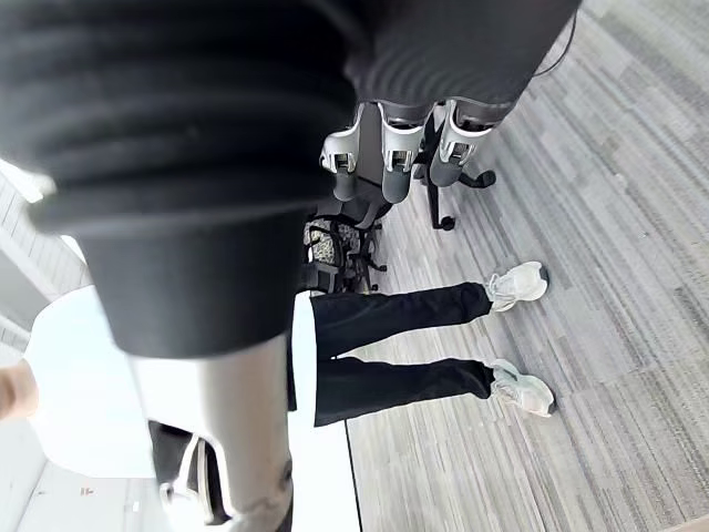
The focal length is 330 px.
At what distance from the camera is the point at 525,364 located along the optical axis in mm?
1114

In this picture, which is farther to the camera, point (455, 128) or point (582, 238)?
point (582, 238)

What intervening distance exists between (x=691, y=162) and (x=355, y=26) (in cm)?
91.9

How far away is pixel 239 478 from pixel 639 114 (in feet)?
3.380

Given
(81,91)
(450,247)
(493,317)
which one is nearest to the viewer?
(81,91)

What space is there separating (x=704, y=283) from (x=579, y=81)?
0.580 metres

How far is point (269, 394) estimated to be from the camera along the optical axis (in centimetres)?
8.2

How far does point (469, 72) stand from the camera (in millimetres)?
76

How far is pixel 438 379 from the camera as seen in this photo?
948 mm

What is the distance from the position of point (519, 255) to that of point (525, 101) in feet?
1.568

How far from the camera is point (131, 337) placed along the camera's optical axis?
6.7 cm

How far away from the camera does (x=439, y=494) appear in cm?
186.2

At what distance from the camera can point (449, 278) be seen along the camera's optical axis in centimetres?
157.1

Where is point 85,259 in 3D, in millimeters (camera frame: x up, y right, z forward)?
(4, -49, 63)

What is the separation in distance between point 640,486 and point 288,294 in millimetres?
1096

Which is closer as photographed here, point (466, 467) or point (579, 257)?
point (579, 257)

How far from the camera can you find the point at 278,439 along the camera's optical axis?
0.302 ft

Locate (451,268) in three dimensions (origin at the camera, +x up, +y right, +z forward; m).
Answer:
(0.052, 0.487, 1.533)

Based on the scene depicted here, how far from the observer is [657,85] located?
692 mm

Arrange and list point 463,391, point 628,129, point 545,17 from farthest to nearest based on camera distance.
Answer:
point 463,391, point 628,129, point 545,17

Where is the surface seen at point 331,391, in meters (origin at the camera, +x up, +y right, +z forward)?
(-0.282, -0.036, 0.838)

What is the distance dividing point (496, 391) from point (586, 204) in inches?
24.49

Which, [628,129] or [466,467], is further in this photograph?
[466,467]
